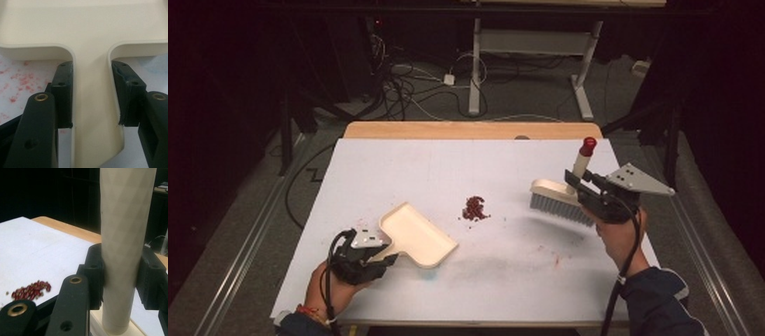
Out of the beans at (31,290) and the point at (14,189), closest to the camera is the beans at (31,290).
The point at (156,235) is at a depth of 163.5 cm.
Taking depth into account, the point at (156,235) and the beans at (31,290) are 162.9 cm apart.
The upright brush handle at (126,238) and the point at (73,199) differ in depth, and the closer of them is the upright brush handle at (126,238).
